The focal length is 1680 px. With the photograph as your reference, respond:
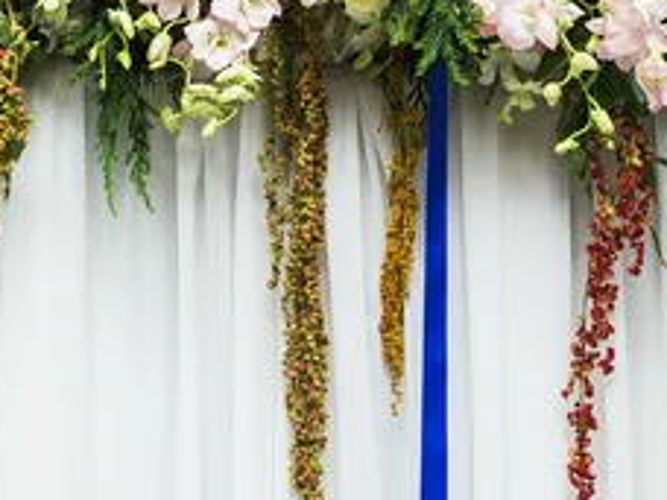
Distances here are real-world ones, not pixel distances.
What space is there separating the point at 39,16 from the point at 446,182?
424 mm

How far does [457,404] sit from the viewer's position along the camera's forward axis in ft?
5.53

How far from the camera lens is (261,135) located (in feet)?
5.42

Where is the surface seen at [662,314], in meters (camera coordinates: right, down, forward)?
(0.32, 0.06, 1.70)

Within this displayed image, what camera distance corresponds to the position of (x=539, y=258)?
1671 millimetres

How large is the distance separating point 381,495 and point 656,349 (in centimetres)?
31

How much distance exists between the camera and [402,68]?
1633mm

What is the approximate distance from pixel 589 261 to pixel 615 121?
137 mm

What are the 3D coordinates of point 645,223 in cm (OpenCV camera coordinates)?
(30, -3, 165)

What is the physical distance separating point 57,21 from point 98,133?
12 cm

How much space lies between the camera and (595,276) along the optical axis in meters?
1.62

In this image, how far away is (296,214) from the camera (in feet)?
5.28

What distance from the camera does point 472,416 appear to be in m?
1.66

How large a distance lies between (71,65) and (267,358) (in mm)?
343

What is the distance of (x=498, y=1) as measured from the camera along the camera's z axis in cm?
153

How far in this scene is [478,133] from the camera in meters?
1.67

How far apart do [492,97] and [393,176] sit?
0.42ft

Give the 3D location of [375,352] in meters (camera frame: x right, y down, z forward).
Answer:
(0.04, 0.10, 1.68)
